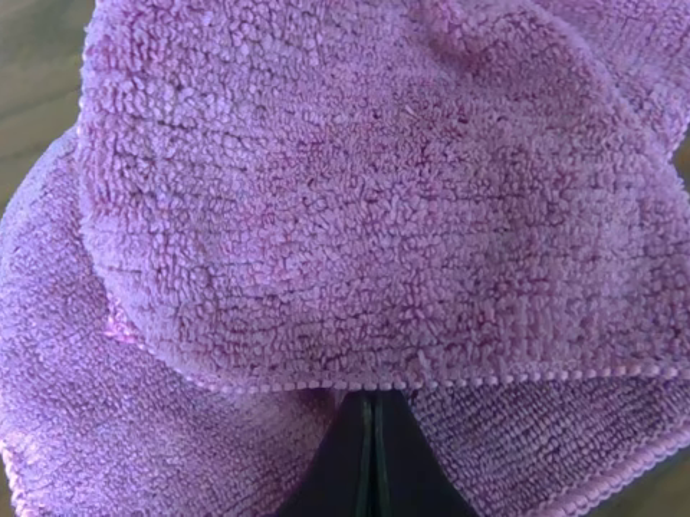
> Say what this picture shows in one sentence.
A close-up of a fuzzy purple cloth, folded over itself, with a dark gripper tip reaching in from the bottom edge.
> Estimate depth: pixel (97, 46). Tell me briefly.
Close to 9.3 cm.
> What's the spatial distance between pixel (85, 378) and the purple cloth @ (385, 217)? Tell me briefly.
They're about 7.3 cm apart.
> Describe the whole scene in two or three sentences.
A soft, textured purple cloth with stitched edges fills most of the view, with one layer lying over another. Bits of a brownish surface show at the corners. A dark, tapered gripper part points up from the bottom, its tip at the edge of the upper layer.
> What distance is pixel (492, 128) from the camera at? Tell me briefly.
Looks like 10.3 cm.
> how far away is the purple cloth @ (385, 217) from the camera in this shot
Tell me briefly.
Maybe 9.9 cm.
